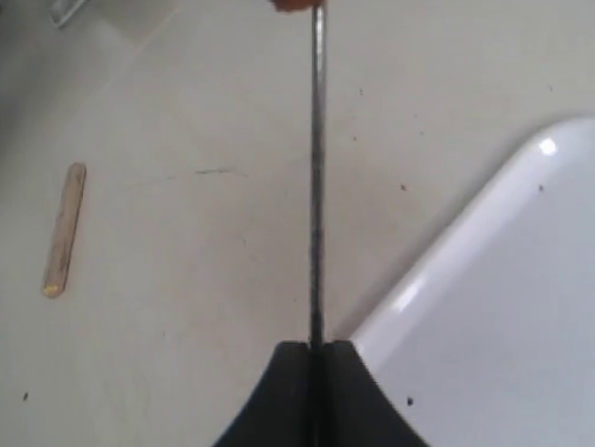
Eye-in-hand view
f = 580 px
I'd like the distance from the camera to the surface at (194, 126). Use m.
Somewhere near 0.512m.

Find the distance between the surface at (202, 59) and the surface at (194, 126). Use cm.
Approximately 9.9cm.

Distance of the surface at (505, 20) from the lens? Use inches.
Close to 13.5in.

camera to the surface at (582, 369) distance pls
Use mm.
About 216mm from the camera.

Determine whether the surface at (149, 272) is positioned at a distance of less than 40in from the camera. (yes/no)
yes

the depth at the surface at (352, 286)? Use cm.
About 30.7cm from the camera.

